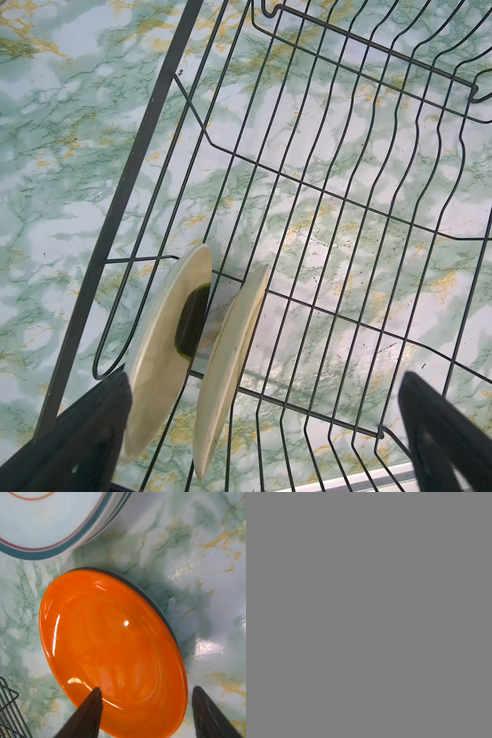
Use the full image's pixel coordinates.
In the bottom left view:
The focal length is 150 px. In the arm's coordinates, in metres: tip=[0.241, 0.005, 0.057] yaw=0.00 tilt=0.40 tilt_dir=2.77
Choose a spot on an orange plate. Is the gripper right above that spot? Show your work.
Orange plate: at (111, 655)
Where the gripper would land: (156, 668)
Gap right in the image ~ -0.047 m
Gap up in the image ~ -0.008 m (as if seen from straight overhead; perspective puts the point's pixel above the landing spot)
Image right, in the arm's axes = (cos(yaw), sin(yaw)) = (cos(0.00), sin(0.00)) = (1.000, 0.000)
Image up, in the arm's axes = (-sin(yaw), cos(yaw)) = (0.000, 1.000)
Move = gap right * image right + gap up * image up = -0.047 * (1.000, 0.000) + (-0.008) * (0.000, 1.000) = (-0.047, -0.008) m
Goal = tip + move = (0.241, 0.005) + (-0.047, -0.008) = (0.194, -0.003) m
Distance to move = sqrt((-0.047)**2 + (-0.008)**2) = 0.048 m
Lined up (within 0.02 m)? 0.048 >= 0.02, so no
